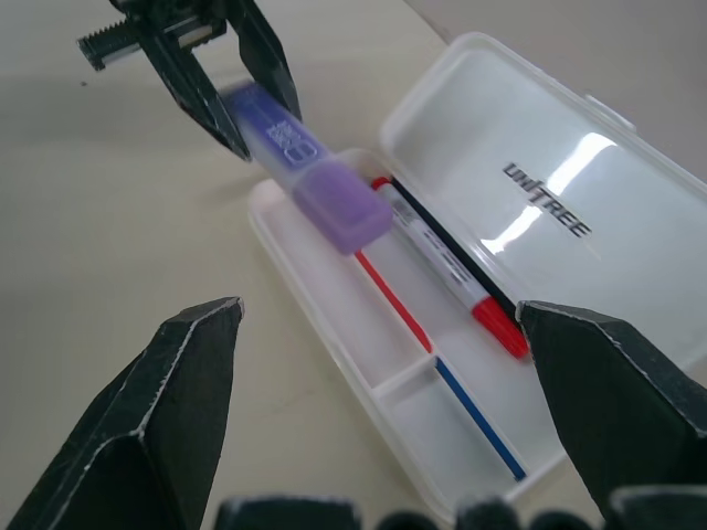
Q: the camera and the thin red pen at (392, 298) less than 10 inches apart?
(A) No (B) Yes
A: B
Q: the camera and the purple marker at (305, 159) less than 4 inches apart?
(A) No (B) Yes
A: A
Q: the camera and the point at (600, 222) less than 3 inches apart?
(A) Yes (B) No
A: B
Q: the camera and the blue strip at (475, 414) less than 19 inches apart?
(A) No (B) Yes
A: B
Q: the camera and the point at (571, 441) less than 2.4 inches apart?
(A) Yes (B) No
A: B
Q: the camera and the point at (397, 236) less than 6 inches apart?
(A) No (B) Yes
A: A
